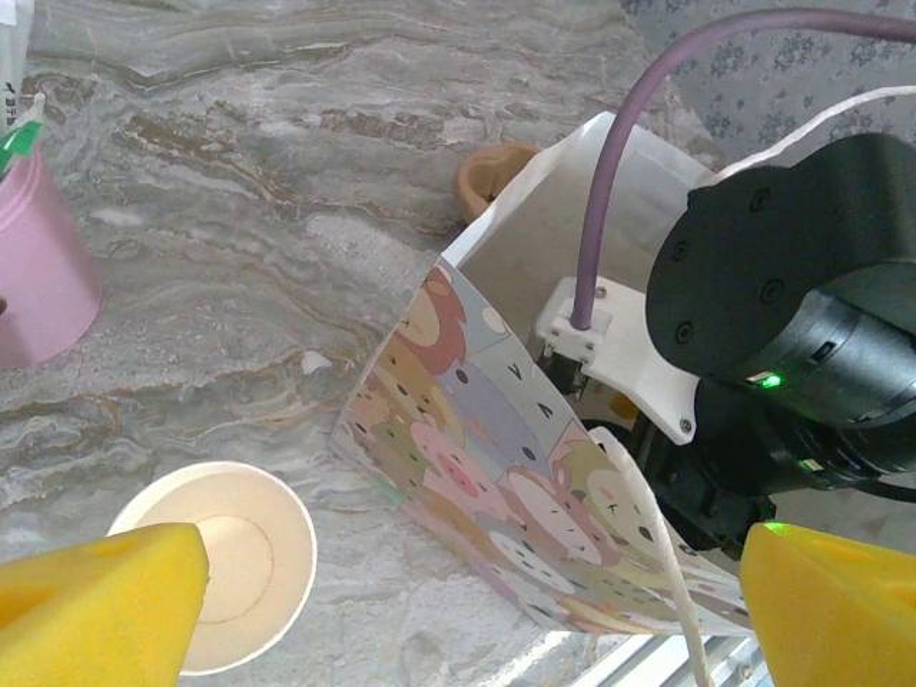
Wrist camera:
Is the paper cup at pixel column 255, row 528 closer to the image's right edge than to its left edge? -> no
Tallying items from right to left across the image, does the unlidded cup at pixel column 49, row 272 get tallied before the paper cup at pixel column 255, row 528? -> no
